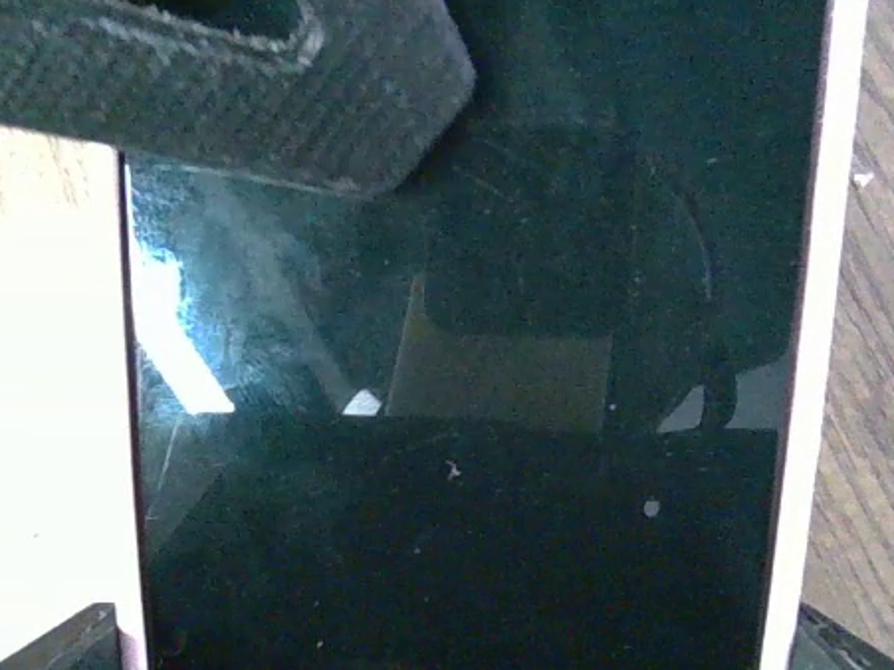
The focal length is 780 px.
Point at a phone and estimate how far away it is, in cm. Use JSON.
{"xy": [476, 423], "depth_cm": 8.3}
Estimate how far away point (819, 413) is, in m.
0.079
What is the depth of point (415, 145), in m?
0.074
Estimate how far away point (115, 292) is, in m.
0.083
